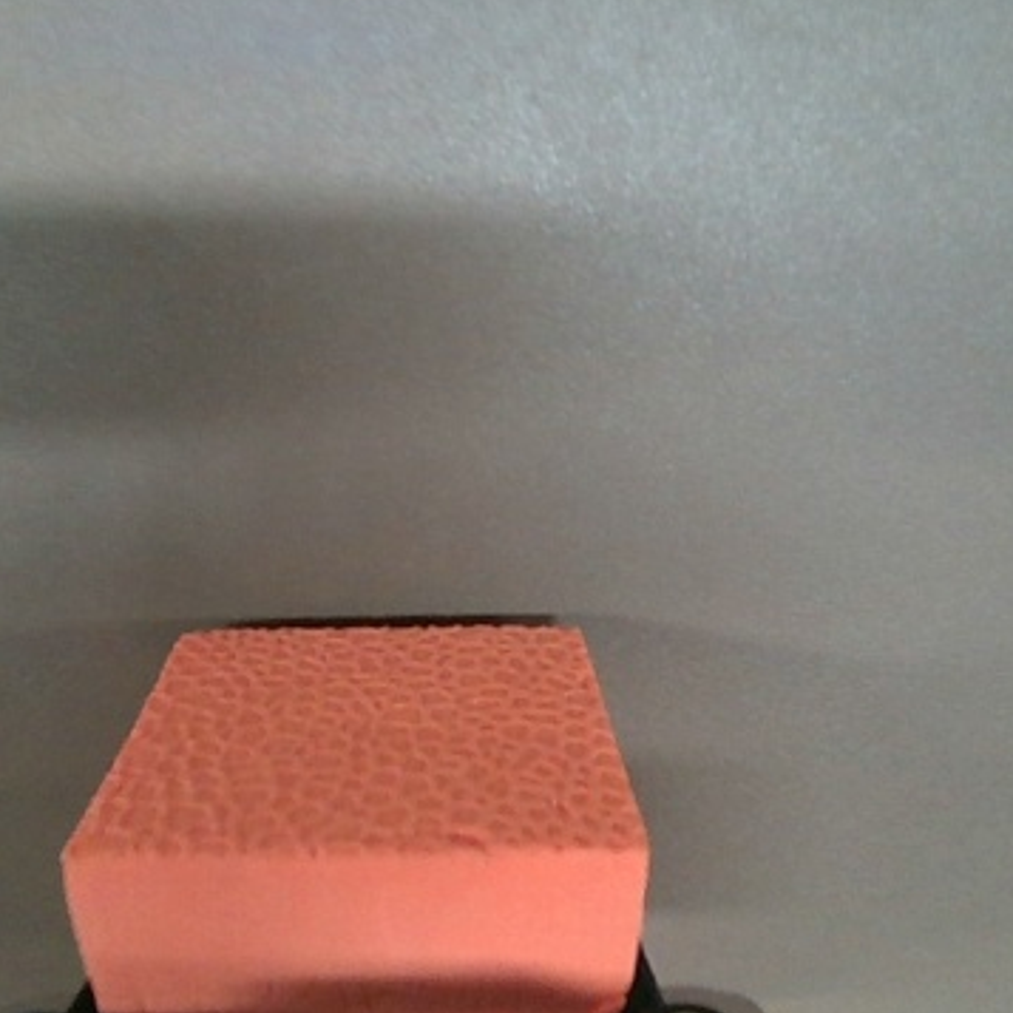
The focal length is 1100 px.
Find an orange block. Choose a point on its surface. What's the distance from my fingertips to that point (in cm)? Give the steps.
Where the fingertips would meet: pixel (386, 932), depth ≈ 16.4 cm
Orange block: pixel (353, 861), depth ≈ 12.3 cm
Forward = object depth − fingertip depth = 12.3 − 16.4 = -4.1 cm
Right of the fingertips ≈ -0.1 cm
Down from the fingertips ≈ -2.3 cm
Distance = √(forward² + right² + down²) = √((-4.1)² + (-0.1)² + (-2.3)²) = 4.7 cm
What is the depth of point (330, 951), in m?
0.127
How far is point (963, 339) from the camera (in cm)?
15.7
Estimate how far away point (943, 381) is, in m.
0.158
